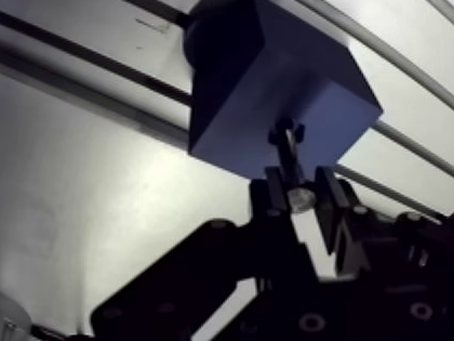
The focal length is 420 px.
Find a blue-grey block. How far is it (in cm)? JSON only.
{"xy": [276, 73], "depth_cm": 18.6}
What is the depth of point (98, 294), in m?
0.42
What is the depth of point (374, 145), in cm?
30.9
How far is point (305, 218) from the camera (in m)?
0.35
